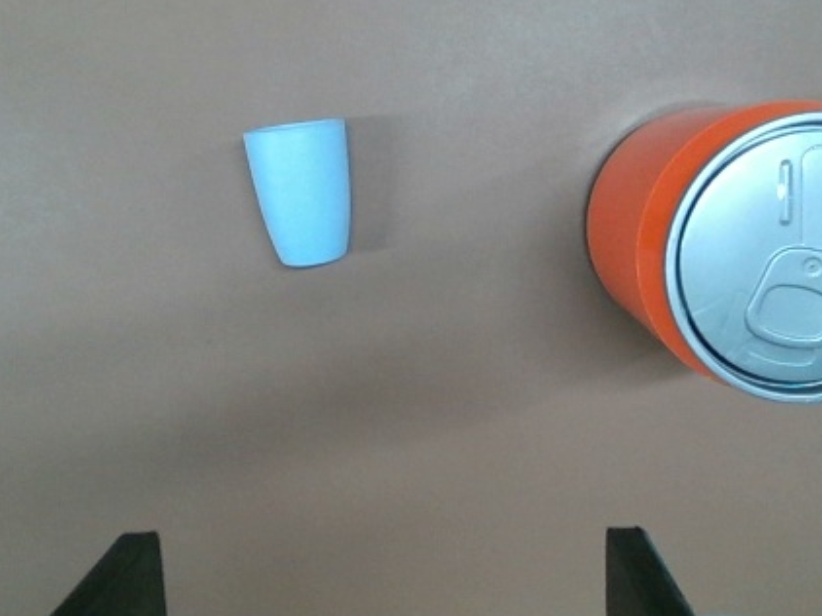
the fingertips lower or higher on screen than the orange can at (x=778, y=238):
Lower.
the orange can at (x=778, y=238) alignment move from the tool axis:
Right by 208 millimeters; up by 45 millimeters.
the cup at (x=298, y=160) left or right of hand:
Left.
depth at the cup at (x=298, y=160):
554 millimeters.
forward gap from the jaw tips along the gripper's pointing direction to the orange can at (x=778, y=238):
267 millimeters.
